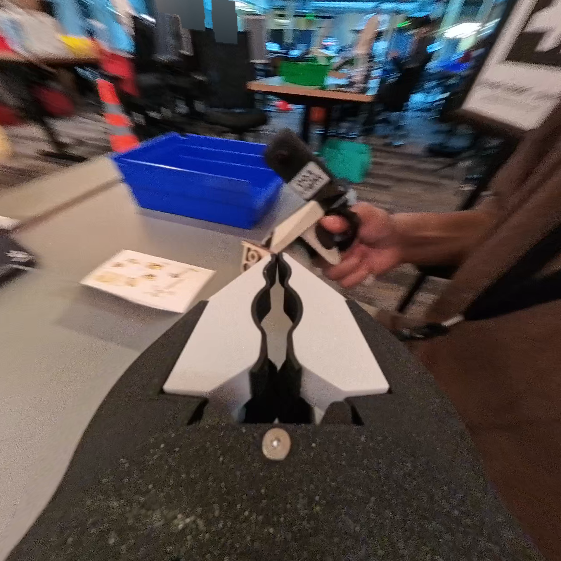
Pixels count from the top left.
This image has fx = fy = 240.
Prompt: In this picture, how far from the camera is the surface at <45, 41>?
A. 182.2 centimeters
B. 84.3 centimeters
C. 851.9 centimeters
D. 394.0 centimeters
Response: A.

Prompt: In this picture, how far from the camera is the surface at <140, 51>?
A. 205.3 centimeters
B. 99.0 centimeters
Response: A.

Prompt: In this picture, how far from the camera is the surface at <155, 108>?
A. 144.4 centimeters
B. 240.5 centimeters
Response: B.

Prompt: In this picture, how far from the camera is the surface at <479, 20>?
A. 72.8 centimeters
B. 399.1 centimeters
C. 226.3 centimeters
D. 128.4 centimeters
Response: B.

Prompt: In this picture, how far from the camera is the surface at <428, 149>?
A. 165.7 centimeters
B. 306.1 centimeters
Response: B.

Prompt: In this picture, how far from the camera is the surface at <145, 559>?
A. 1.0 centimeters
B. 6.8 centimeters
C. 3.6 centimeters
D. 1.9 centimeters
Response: C.

